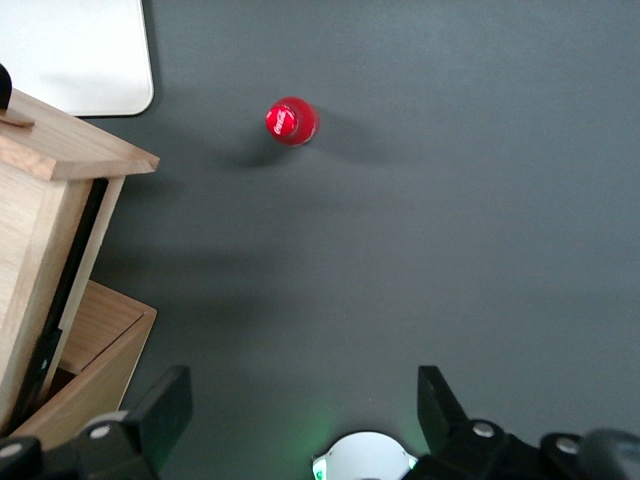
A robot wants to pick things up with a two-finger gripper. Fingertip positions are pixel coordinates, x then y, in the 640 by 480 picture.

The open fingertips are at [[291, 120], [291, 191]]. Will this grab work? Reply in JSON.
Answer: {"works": false, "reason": "finger_hits_object"}

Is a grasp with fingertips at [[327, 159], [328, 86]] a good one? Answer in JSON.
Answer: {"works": false, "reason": "misses"}

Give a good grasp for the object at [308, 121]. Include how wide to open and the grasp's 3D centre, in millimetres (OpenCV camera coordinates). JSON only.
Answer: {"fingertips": [[274, 150], [301, 95]], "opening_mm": 59, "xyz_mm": [-36, -116, 381]}

